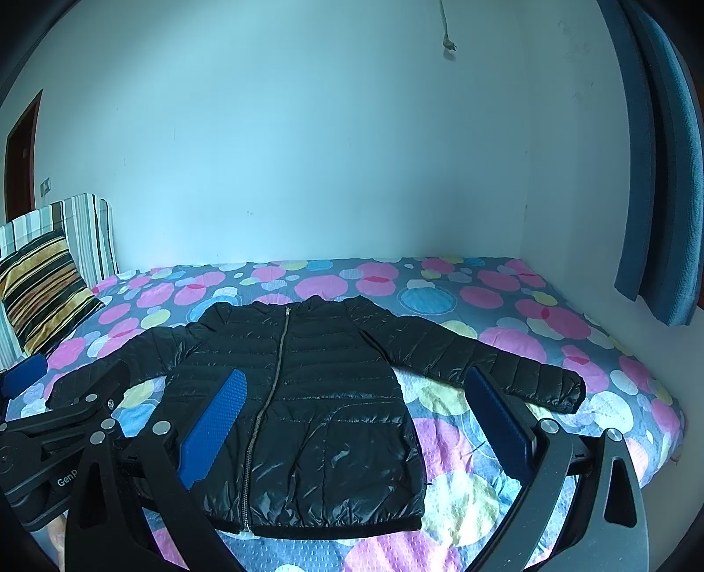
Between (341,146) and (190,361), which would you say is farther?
(341,146)

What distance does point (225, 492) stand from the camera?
0.210 metres

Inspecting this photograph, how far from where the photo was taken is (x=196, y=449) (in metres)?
0.062

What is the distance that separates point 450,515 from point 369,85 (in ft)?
3.640

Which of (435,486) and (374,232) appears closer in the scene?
(435,486)

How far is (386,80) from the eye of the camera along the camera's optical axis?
0.726 metres

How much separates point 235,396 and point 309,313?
52.0 cm

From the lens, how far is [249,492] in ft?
0.702

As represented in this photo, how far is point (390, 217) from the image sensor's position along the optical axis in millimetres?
945

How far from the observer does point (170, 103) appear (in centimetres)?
66.9

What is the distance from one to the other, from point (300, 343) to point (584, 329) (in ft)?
2.423

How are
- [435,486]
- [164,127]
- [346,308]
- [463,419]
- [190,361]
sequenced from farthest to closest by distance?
[164,127] > [346,308] > [190,361] > [463,419] > [435,486]

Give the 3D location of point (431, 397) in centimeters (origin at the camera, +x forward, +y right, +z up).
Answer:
(41.2, 12.4, -16.9)

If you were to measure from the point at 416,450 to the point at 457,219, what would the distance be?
882 millimetres

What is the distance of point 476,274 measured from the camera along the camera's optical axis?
0.865 meters

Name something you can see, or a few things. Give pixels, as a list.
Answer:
- blue curtain (660, 175)

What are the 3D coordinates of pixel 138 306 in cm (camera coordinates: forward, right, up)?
(67.4, -71.8, -3.9)

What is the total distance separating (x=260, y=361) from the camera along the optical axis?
46.1cm
